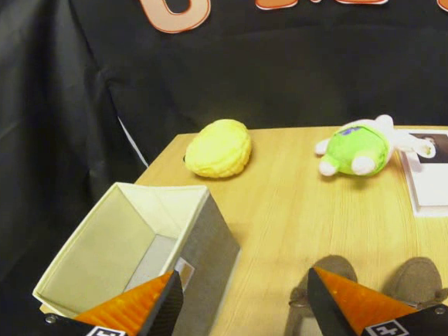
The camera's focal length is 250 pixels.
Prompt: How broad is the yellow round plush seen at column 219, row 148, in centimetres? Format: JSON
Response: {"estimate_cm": 15.1}

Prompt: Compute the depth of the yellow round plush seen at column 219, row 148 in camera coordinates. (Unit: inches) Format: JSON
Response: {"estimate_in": 21.6}

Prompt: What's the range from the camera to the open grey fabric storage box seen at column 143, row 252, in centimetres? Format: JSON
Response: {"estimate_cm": 45.1}

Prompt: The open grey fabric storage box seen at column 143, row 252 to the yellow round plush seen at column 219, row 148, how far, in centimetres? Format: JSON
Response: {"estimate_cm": 29.7}

